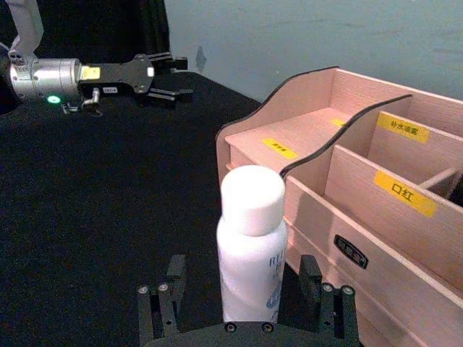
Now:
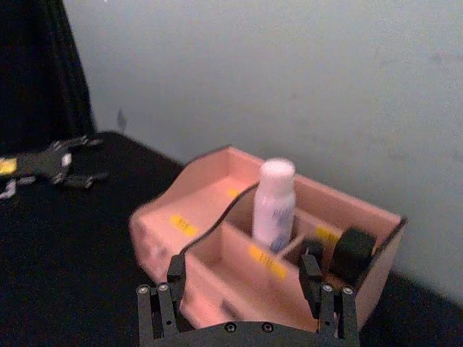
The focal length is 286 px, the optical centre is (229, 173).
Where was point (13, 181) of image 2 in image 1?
[96, 90]
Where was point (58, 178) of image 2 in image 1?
[142, 89]
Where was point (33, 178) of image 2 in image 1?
[115, 89]
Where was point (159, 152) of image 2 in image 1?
[239, 92]
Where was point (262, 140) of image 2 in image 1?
[377, 64]
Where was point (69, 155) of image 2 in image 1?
[152, 69]
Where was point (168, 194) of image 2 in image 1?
[261, 114]
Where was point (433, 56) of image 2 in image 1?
out of view
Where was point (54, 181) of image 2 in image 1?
[138, 91]
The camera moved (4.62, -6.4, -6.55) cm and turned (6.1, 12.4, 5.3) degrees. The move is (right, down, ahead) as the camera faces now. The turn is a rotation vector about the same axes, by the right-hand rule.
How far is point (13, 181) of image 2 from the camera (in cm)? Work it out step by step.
Same point in image 1: (96, 90)
Lens distortion: small
Without the rotation = (96, 90) rotated by (-6.1, -12.4, -5.3) degrees = (9, 130)
Parallax in y = 130 - 181 = -51 px
Pixels from centre = 130 - 173 = -43 px
Depth = (focal length * move down - pixels from centre * move ahead) / parallax = (286 * (-6.4) - (-43) * (-6.55)) / (-51) = (-1830.4 - 281.65) / (-51) = -2112.05 / (-51) = 41.4 cm
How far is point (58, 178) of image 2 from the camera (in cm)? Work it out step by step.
Same point in image 1: (142, 89)
Lens distortion: small
Without the rotation = (142, 89) rotated by (-6.1, -12.4, -5.3) degrees = (65, 127)
Parallax in y = 127 - 178 = -51 px
Pixels from centre = 127 - 173 = -46 px
Depth = (focal length * move down - pixels from centre * move ahead) / parallax = (286 * (-6.4) - (-46) * (-6.55)) / (-51) = (-1830.4 - 301.3) / (-51) = -2131.7 / (-51) = 41.8 cm
